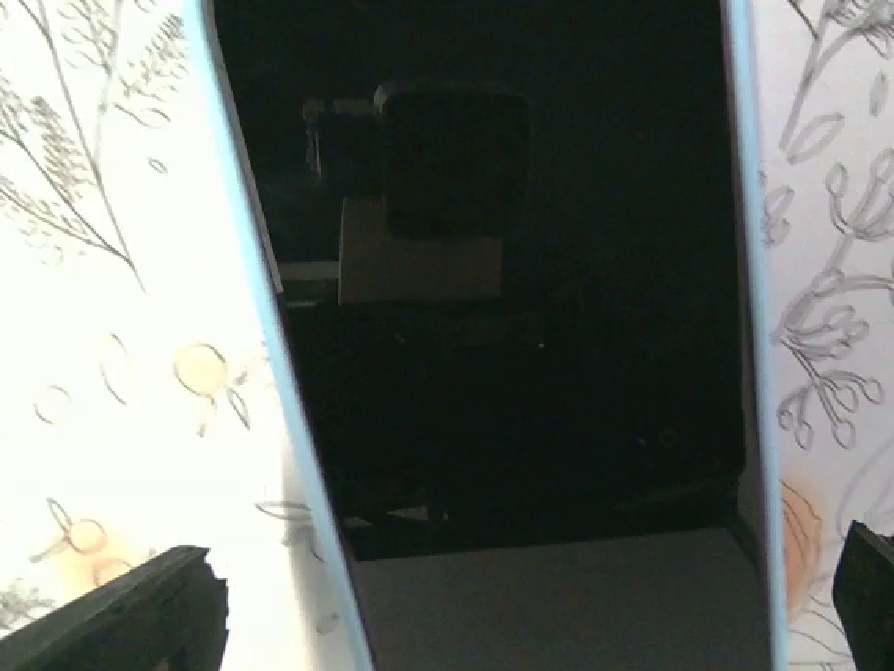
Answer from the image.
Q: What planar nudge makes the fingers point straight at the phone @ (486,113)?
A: Roughly 0.9cm left and 6.0cm up.
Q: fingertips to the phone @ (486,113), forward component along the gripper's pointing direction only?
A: Roughly 2.8cm.
